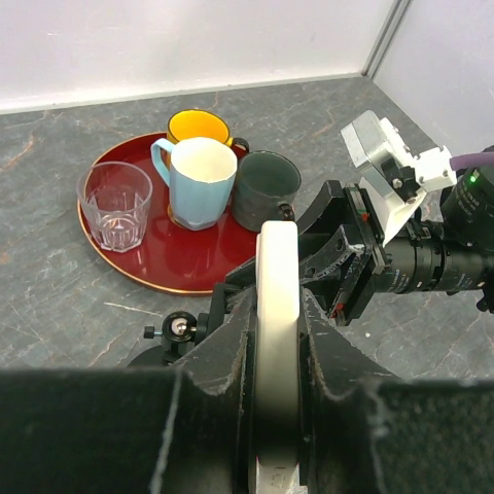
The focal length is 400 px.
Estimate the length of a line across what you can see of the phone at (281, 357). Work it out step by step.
True size ~ 1.1 cm
Edges: (255, 357), (298, 357)
Apparent size = 298 - 255 = 43 px
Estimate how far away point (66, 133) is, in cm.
62.2
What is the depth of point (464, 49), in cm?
83.4
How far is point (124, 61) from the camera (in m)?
0.679
